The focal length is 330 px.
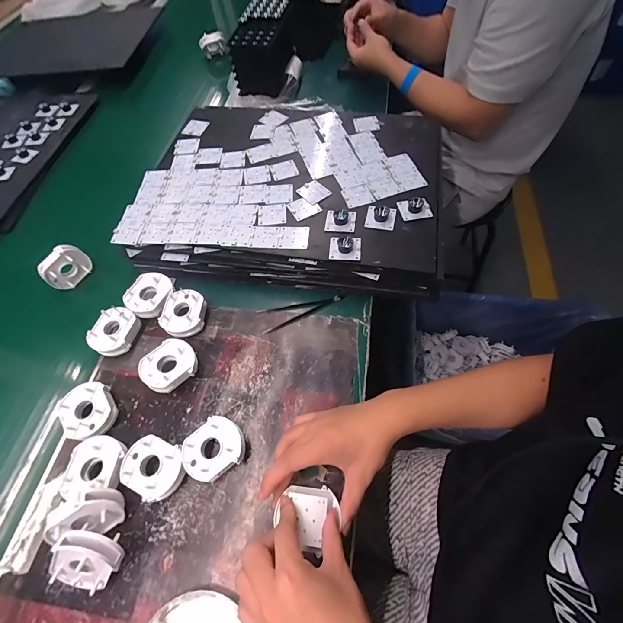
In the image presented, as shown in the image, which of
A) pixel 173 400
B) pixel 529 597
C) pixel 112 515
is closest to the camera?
pixel 529 597

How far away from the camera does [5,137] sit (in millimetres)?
770

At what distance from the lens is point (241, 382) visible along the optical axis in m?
0.46

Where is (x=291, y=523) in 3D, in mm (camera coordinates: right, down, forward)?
(-18, 198, 310)

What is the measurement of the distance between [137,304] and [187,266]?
0.09 metres

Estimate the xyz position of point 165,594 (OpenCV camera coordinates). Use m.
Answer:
(-0.154, 0.300, 0.353)

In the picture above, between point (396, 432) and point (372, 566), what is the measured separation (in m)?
0.32

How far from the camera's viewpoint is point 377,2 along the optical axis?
79.7 cm

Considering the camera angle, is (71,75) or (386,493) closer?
(386,493)

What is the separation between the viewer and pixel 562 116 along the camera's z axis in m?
0.75

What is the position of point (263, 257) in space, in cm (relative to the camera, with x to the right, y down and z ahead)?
(-7.0, -7.9, 48.9)

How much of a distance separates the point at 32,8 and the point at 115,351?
1449 millimetres

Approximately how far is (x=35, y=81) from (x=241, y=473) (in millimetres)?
1270

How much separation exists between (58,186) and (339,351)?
0.70 m

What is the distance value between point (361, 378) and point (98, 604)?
0.38 metres

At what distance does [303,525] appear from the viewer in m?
0.34

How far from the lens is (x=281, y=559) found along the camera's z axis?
275 mm

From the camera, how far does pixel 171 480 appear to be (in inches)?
15.02

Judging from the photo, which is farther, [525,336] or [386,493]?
[525,336]

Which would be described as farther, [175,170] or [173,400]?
[175,170]

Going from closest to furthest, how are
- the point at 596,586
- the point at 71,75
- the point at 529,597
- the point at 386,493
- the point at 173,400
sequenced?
the point at 596,586 < the point at 529,597 < the point at 173,400 < the point at 386,493 < the point at 71,75

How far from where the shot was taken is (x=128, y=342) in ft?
1.57

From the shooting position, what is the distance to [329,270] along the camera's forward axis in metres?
0.48
